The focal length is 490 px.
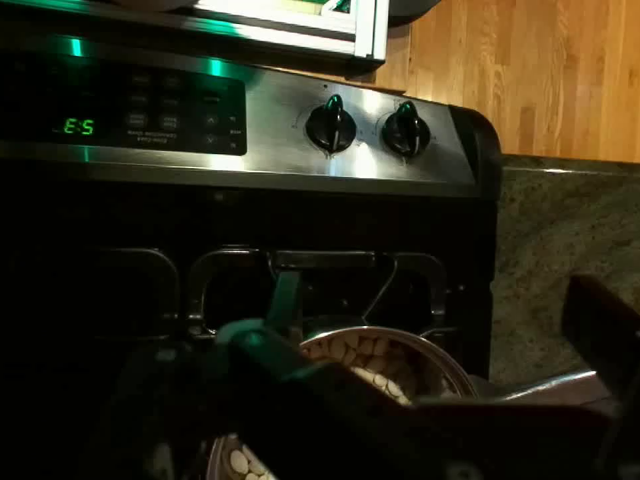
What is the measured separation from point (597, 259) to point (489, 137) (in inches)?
6.97

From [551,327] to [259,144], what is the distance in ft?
1.095

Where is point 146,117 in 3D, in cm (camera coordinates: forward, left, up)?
(35.4, 12.4, 8.8)

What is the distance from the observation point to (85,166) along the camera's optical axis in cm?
34.6

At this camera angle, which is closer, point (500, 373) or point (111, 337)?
point (111, 337)

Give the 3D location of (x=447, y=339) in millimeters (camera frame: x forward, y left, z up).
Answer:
(433, -114, -89)

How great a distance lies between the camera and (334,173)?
1.271 feet

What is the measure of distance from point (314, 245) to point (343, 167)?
2.66 inches

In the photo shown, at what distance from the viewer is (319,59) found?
396 millimetres

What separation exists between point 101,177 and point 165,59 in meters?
0.096

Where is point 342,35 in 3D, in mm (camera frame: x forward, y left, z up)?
(384, -18, 160)

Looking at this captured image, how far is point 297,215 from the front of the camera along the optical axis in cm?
39.1

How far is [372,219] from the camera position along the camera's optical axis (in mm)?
407

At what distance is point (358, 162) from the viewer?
39.2 cm

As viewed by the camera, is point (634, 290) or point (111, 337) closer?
point (111, 337)

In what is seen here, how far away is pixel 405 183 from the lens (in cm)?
40.3

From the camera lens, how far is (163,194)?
0.366 m

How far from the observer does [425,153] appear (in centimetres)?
40.9

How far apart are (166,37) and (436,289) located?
0.974 ft

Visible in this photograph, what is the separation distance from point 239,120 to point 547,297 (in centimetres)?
33.5
